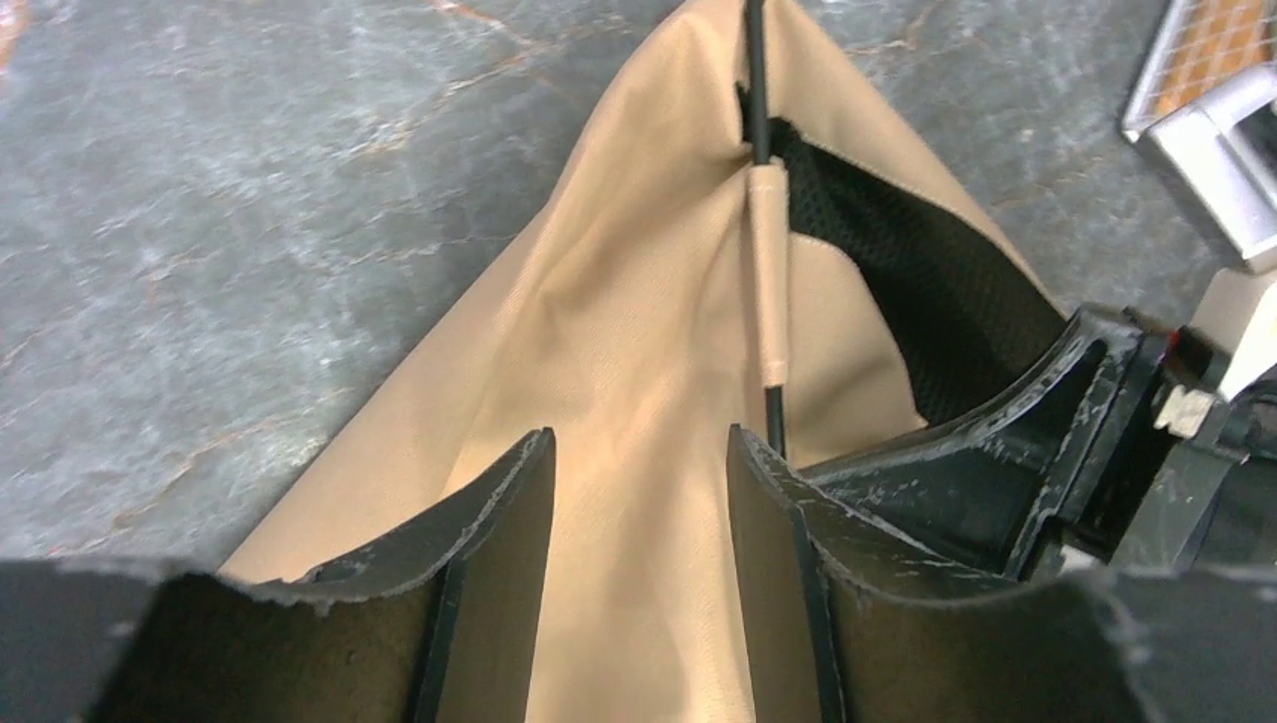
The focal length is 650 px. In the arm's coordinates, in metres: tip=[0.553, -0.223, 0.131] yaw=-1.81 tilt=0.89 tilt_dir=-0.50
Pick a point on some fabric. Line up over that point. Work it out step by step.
Fabric: pixel (597, 345)
Where the gripper would land: (568, 407)
Gap right in the image ≈ 0.009 m
Gap up in the image ≈ 0.022 m
Image right, in the arm's axes = (cos(yaw), sin(yaw)) = (cos(-1.81), sin(-1.81)) = (-0.237, -0.972)
Image up, in the arm's axes = (-sin(yaw), cos(yaw)) = (0.972, -0.237)
Move = gap right * image right + gap up * image up = 0.009 * (-0.237, -0.972) + 0.022 * (0.972, -0.237) = (0.019, -0.014) m
Target = tip + move = (0.553, -0.223) + (0.019, -0.014) = (0.572, -0.237) m
Distance to move = sqrt(0.019^2 + (-0.014)^2) = 0.024 m
Lined up before moving (within 0.02 m)? 0.024 >= 0.02, so no
